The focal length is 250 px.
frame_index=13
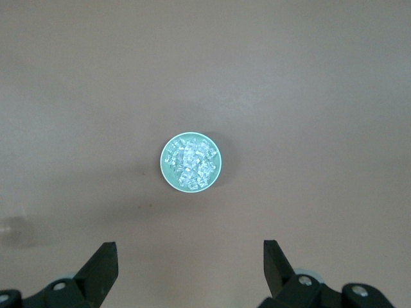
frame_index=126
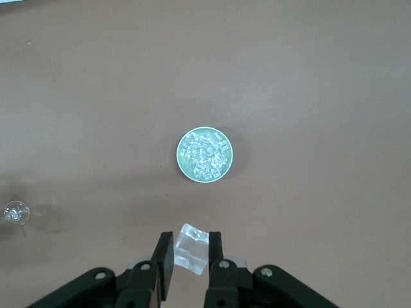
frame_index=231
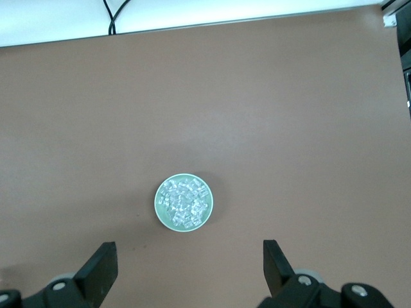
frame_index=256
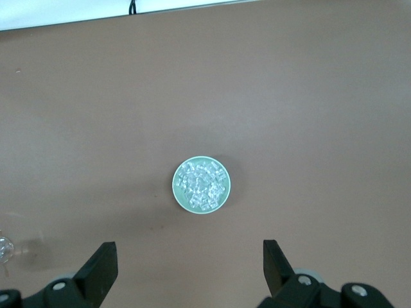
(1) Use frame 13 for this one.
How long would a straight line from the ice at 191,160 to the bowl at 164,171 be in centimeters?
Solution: About 7 centimeters.
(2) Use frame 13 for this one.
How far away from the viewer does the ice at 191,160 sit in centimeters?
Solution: About 56 centimeters.
